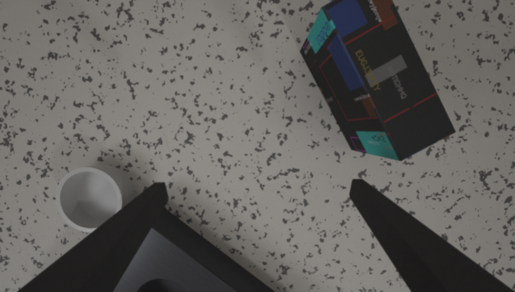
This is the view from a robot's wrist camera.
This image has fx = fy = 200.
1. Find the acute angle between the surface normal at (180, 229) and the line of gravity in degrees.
approximately 90 degrees
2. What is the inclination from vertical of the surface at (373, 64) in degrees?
approximately 90 degrees
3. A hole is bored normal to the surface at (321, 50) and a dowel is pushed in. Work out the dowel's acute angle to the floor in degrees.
approximately 0 degrees
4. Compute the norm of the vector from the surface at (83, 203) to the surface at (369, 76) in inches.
approximately 9.5 in
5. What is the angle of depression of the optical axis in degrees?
approximately 85 degrees
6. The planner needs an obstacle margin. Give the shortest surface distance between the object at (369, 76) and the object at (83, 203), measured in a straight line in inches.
approximately 7.1 in
